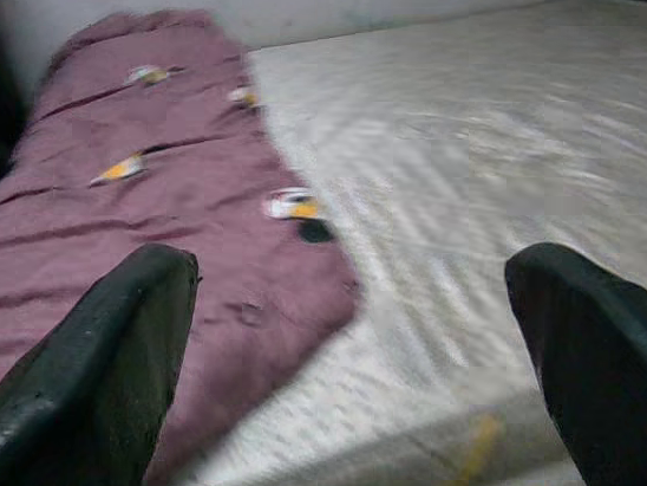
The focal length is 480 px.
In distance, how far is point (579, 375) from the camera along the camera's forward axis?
0.260ft

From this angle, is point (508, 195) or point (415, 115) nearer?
point (508, 195)

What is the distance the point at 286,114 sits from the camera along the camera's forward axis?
0.939 meters

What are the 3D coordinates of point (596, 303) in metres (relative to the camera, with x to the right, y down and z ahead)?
(0.042, 0.009, 0.074)

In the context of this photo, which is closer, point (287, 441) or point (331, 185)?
point (287, 441)

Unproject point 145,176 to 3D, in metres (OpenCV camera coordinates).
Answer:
(-0.266, -0.099, 0.713)

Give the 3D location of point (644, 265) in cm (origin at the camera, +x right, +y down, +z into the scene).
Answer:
(32.5, 2.2, 48.9)

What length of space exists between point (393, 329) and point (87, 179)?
1.807 ft

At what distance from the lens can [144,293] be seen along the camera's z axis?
7.4 cm

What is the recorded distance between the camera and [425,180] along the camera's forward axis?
0.673m

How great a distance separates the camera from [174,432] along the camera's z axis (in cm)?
32.8

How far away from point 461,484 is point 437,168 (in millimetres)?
444

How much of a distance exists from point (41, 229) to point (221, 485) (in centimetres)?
45.1

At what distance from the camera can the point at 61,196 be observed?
708mm

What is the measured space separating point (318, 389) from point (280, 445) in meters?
0.056

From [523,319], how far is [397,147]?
697 mm

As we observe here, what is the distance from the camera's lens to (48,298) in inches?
19.82

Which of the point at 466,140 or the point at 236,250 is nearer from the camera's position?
the point at 236,250

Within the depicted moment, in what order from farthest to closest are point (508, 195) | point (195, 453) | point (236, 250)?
point (508, 195), point (236, 250), point (195, 453)

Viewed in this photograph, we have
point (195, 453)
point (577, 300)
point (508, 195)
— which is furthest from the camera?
point (508, 195)

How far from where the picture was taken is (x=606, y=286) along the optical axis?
0.076 metres

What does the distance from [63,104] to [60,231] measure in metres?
0.535

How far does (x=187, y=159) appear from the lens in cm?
74.2
